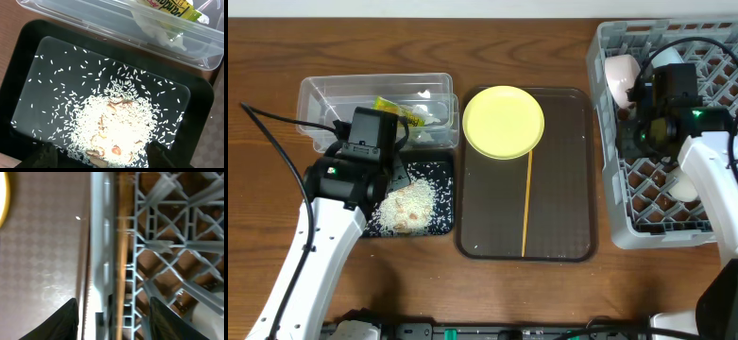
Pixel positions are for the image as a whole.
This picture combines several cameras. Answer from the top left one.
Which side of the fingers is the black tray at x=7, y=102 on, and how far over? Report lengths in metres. Left: 0.135 metres
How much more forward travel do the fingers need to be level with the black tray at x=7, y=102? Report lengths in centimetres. 13.8 centimetres
